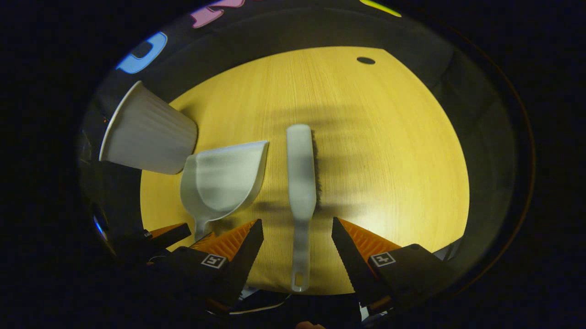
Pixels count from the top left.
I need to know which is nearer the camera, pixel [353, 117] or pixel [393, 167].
pixel [393, 167]

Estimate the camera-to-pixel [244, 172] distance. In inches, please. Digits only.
9.2

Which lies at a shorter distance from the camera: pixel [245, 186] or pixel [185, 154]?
pixel [245, 186]

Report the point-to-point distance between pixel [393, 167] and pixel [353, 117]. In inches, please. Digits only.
4.4

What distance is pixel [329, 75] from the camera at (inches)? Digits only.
9.5

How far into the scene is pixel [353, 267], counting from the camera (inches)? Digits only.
2.7

